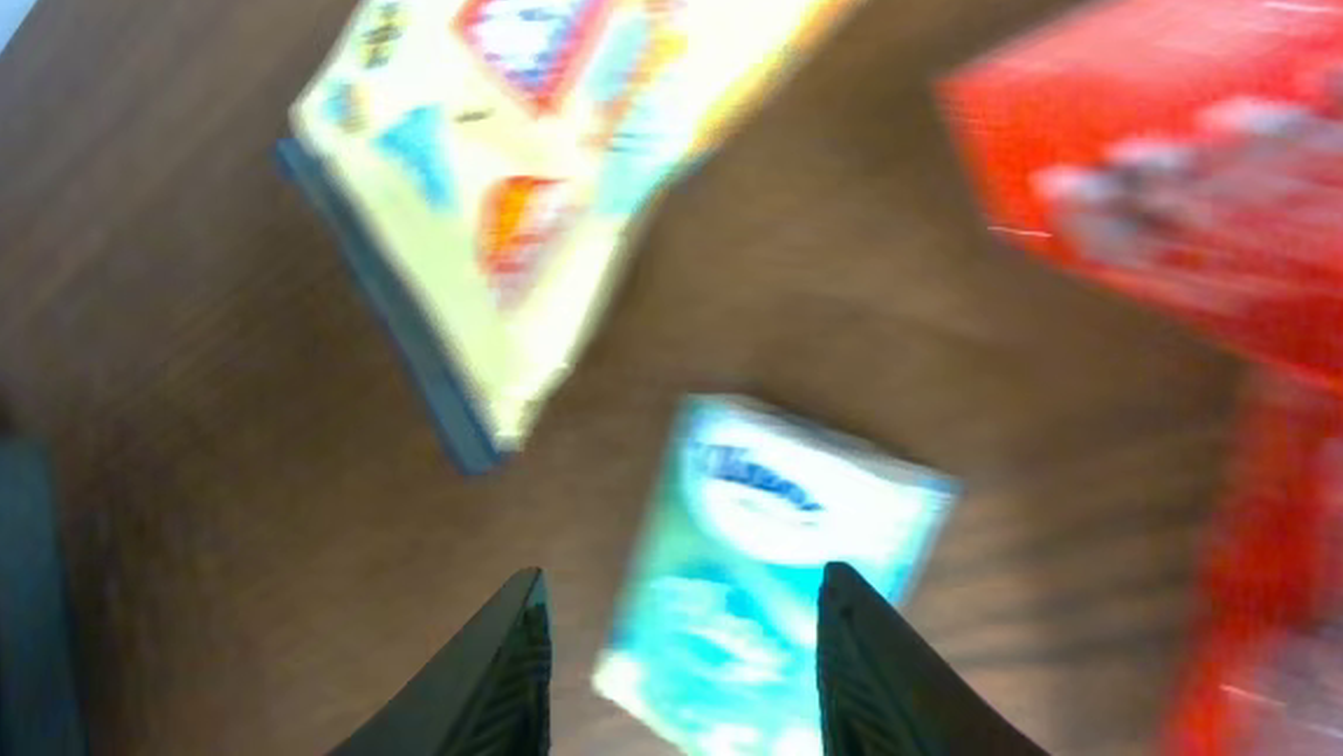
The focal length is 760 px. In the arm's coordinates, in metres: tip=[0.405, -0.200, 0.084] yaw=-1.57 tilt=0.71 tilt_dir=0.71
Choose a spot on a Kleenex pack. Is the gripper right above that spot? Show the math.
Kleenex pack: pixel (784, 499)
Going straight down, the gripper lands at: (840, 526)
Gap right in the picture ≈ -0.011 m
Gap up in the picture ≈ 0.005 m
Picture right, in the arm's axes = (cos(yaw), sin(yaw)) = (cos(-1.57), sin(-1.57)) = (0.001, -1.000)
Picture up, in the arm's axes = (-sin(yaw), cos(yaw)) = (1.000, 0.001)
Move = gap right × picture right + gap up × picture up = -0.011 × (0.001, -1.000) + 0.005 × (1.000, 0.001) = (0.005, 0.011) m
Goal = tip + move = (0.405, -0.200) + (0.005, 0.011) = (0.410, -0.189) m
Distance to move = √(0.005² + 0.011²) = 0.012 m
Lined up (within 0.02 m)? 0.012 < 0.02, so yes
